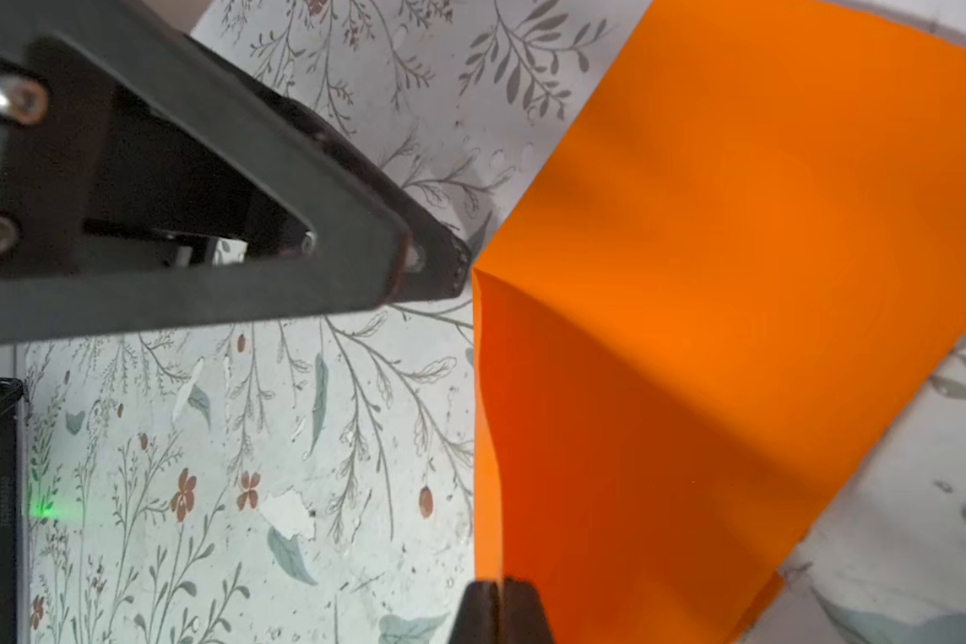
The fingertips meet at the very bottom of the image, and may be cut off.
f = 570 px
up/down move to align with the orange sheet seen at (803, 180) (tool frame) - 0.050 m up
remaining end effector advance to the orange sheet - 0.064 m
the orange sheet lateral displacement from the gripper axis - 0.070 m right
